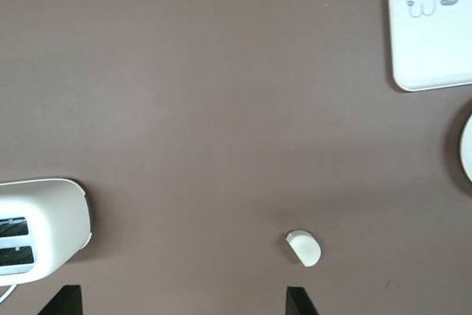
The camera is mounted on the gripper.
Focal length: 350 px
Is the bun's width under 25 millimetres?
no
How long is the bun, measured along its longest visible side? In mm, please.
65 millimetres
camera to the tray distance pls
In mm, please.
576 millimetres
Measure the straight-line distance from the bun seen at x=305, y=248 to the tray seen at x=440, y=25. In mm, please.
438 millimetres
